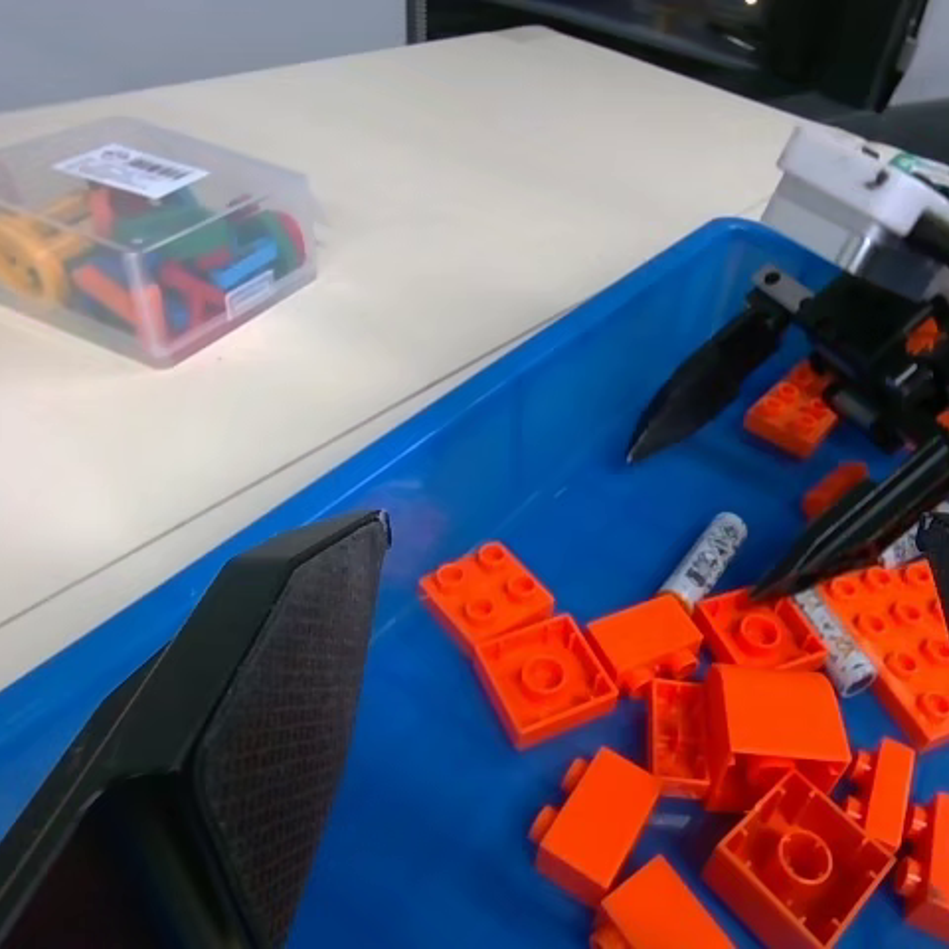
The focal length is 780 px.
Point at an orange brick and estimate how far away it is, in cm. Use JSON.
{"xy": [588, 839], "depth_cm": 18.1}
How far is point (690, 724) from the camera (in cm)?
21.2
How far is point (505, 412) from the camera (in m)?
0.247
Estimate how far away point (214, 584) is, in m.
0.075
